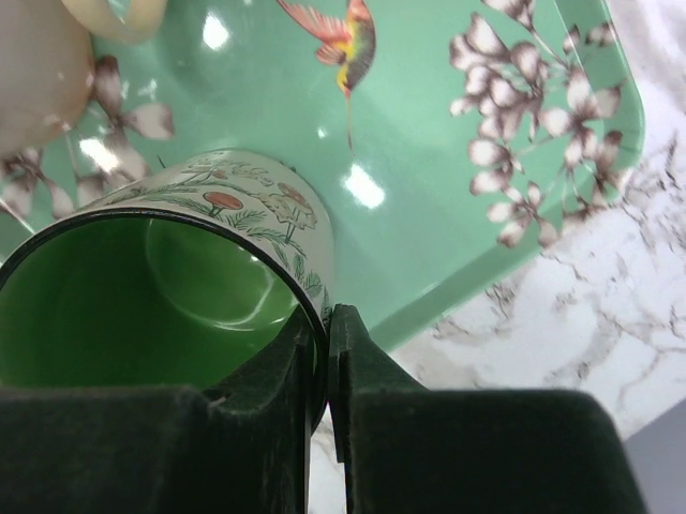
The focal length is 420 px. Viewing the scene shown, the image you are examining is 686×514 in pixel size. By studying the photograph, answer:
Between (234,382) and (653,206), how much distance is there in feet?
0.93

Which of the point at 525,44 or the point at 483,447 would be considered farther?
the point at 525,44

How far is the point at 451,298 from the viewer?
24.7 centimetres

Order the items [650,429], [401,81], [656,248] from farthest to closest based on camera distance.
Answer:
[650,429], [656,248], [401,81]

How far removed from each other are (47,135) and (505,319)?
0.27 m

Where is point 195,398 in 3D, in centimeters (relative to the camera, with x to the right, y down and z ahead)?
(-1.2, 1.1, 3.4)

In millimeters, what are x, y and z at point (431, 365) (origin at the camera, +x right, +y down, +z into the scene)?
(57, 71, 279)

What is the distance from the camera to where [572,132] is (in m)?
0.23

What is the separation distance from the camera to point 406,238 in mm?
241

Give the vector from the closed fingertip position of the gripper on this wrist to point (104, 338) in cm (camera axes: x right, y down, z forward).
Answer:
(-8.0, 1.1, 0.2)

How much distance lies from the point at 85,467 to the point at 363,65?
0.21 metres

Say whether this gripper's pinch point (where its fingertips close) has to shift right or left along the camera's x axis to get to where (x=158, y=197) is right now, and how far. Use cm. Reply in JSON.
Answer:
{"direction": "left", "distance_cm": 4.4}

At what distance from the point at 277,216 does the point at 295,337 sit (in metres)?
0.04

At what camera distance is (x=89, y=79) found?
182 millimetres

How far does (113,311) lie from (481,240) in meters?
0.19

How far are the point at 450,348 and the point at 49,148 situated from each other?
25.1 centimetres

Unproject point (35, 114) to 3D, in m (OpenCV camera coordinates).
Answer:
(-0.111, -0.052, 0.150)

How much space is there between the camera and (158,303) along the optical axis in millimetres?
178

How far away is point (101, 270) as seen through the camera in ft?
0.49

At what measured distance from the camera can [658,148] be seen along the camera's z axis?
24.6cm

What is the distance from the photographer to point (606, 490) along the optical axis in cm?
2.9

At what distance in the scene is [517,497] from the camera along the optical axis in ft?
0.10

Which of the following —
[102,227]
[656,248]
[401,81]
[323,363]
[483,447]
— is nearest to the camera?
[483,447]

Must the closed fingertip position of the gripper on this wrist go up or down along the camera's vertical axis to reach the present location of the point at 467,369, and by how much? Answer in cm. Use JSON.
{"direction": "down", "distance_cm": 5.7}

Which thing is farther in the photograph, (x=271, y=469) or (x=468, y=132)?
(x=468, y=132)

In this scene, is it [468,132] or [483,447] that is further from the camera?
[468,132]

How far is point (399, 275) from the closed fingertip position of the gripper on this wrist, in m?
0.11
